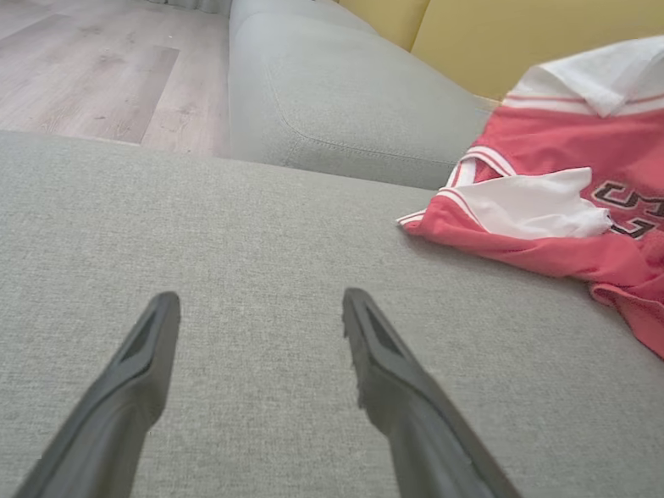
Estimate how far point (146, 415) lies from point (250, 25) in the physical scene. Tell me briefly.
Roughly 1.466 m.

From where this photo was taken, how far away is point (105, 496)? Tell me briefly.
0.055 m from the camera.

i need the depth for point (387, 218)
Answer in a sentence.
Point (387, 218) sits about 0.354 m away.

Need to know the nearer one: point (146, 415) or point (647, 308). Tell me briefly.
Closer: point (146, 415)

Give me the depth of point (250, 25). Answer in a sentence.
It's 1.315 m away.

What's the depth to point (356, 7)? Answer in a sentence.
I'd estimate 2.228 m.

